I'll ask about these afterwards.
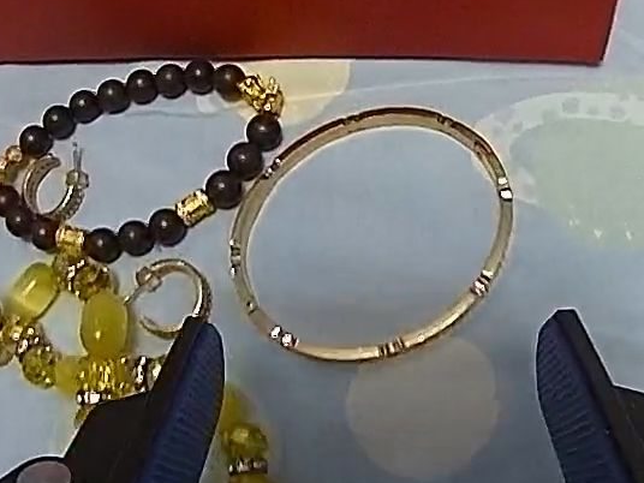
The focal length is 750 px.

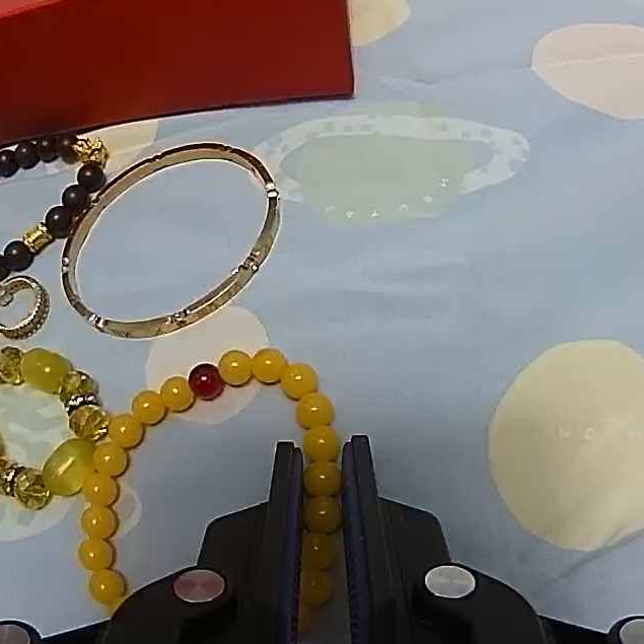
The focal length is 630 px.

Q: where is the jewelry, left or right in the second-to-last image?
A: right
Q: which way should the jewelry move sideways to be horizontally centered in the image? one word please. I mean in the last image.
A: right
